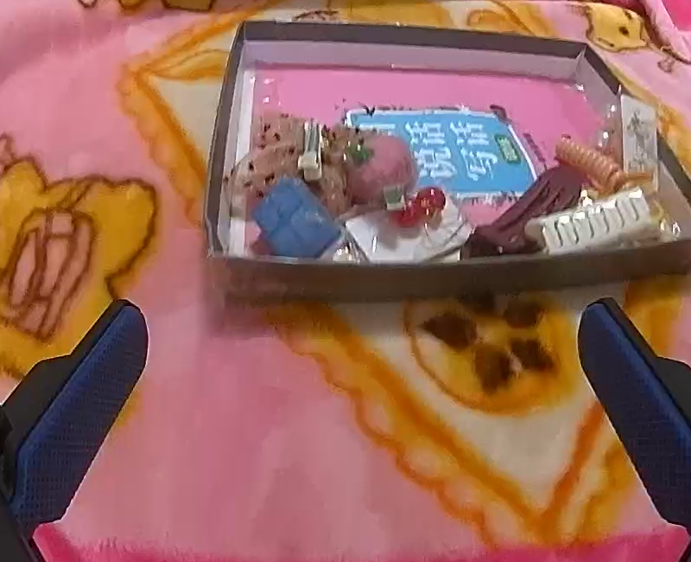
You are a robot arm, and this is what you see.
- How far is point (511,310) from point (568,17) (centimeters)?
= 38.3
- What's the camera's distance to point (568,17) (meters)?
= 0.479
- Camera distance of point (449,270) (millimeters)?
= 253
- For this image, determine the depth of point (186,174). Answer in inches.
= 12.5
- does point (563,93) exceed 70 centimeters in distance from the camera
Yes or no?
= No.
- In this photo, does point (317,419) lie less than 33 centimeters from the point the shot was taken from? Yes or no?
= Yes.
